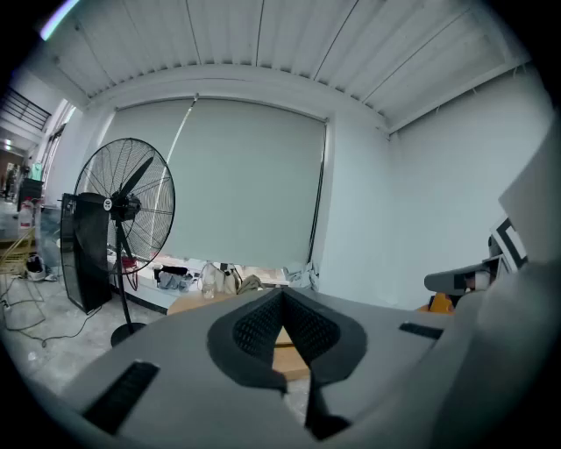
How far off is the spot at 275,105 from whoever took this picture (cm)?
about 126.7 cm

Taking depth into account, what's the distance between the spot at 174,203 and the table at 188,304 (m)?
about 0.660 m

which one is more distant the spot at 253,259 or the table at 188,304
the spot at 253,259

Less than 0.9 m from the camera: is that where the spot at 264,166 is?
no

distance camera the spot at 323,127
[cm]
about 142.6 cm

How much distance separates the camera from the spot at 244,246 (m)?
about 1.285 m

